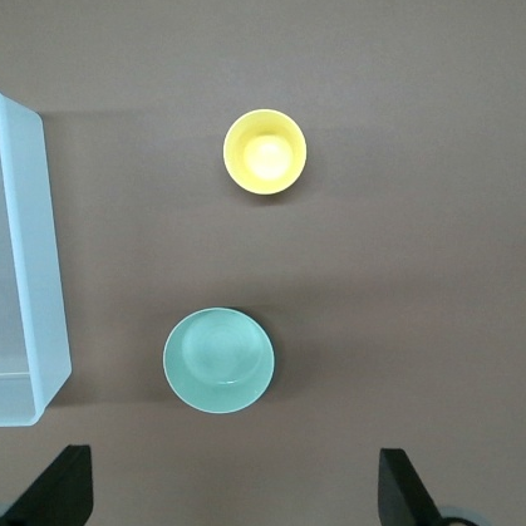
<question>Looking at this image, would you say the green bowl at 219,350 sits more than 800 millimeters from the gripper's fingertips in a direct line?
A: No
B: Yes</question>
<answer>A</answer>
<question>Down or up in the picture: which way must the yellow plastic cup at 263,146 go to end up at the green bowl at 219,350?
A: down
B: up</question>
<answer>A</answer>
